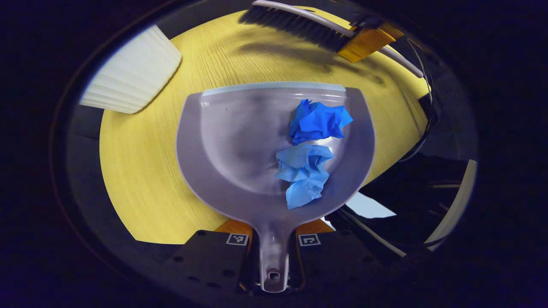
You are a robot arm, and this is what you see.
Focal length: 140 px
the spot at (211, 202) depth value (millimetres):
99
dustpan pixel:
(240, 141)
